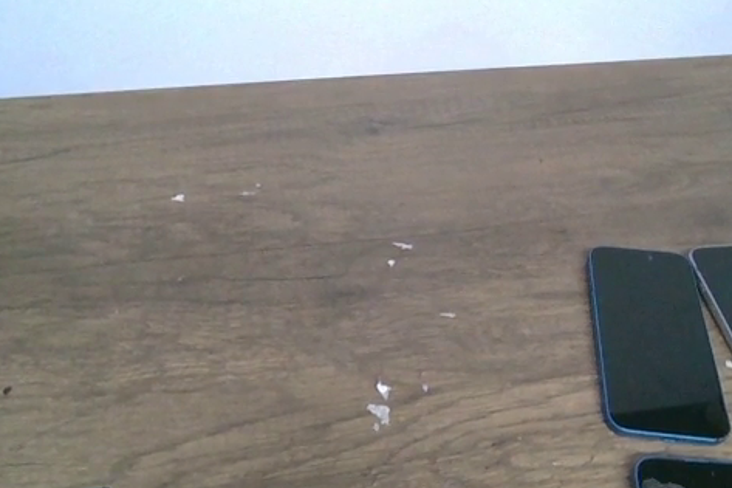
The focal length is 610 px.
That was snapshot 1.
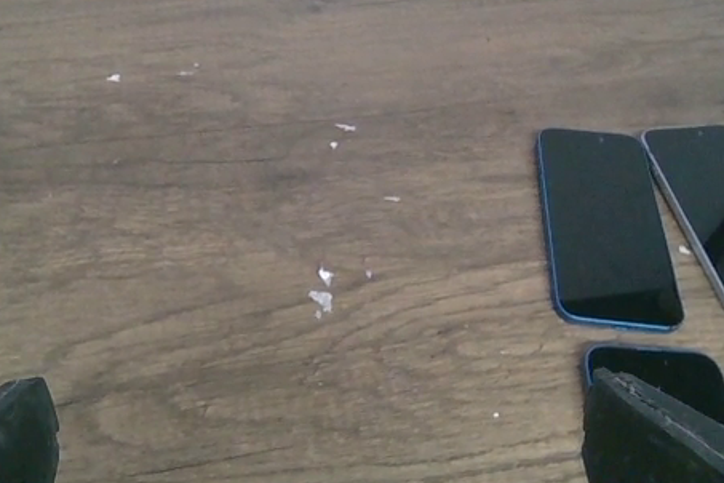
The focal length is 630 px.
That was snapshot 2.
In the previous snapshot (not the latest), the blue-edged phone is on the right.
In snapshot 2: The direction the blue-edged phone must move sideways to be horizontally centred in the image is left.
